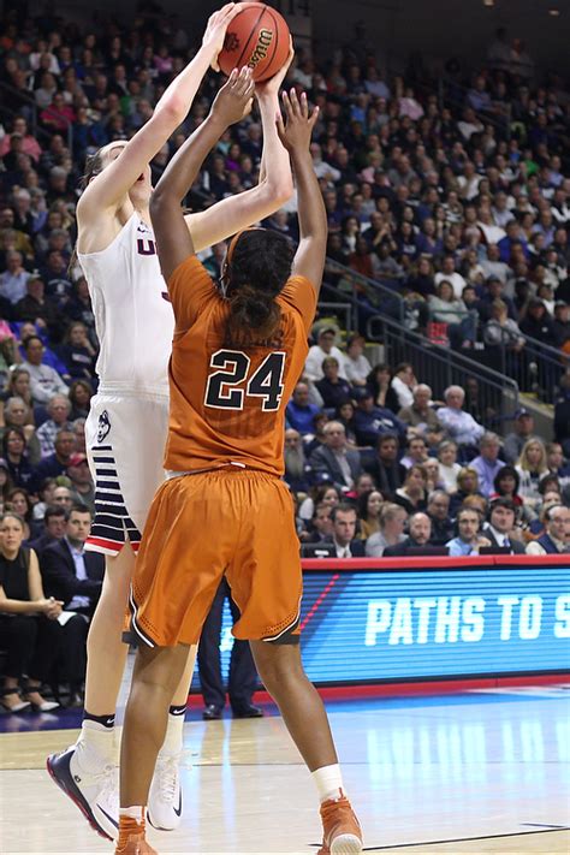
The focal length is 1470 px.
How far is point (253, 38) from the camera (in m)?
5.035
